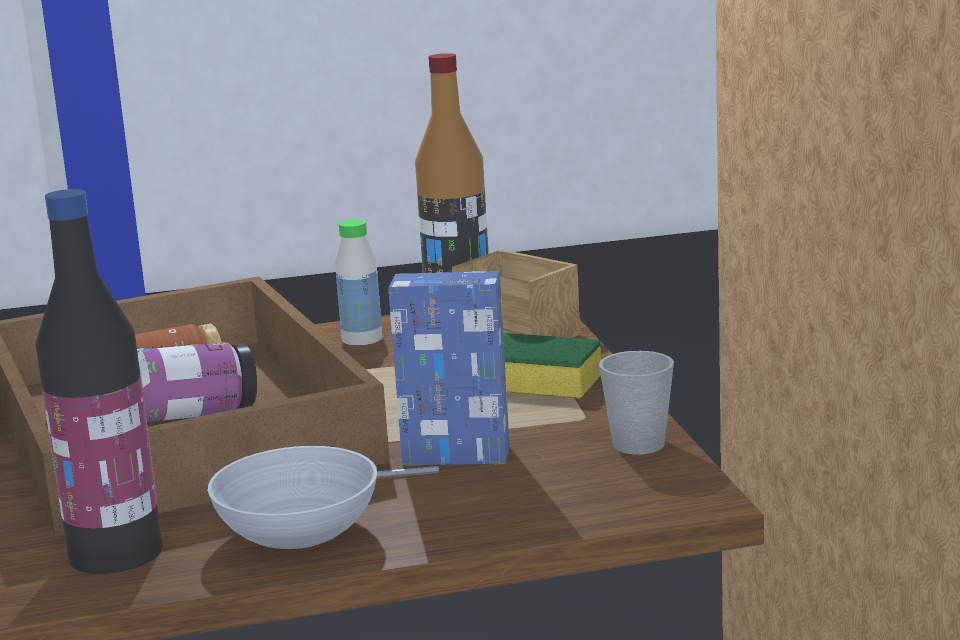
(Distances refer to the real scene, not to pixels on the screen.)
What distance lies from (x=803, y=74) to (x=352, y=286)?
52.7cm

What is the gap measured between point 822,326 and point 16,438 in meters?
0.81

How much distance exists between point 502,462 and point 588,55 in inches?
126.09

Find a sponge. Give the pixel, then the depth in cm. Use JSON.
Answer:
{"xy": [550, 365], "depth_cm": 158.0}

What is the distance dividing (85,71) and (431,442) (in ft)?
9.21

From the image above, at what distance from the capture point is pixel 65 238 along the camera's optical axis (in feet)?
3.99

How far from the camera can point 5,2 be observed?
4.16 m

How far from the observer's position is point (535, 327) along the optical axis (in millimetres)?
1707

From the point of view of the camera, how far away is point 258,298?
175.5 centimetres

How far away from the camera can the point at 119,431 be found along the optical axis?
125.0cm

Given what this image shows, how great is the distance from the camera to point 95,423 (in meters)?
1.24

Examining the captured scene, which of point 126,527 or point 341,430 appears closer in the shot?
point 126,527

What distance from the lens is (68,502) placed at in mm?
1268

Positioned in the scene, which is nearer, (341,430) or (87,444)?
(87,444)

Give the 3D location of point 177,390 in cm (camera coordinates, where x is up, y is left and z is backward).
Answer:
(-6.7, 28.8, -153.2)

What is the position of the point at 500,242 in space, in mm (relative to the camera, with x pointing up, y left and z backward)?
(222, -59, -4620)

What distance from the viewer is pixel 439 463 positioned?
1.45 metres

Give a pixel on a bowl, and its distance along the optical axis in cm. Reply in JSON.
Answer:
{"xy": [291, 492], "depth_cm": 137.1}

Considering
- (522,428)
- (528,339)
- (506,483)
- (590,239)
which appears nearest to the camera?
(506,483)
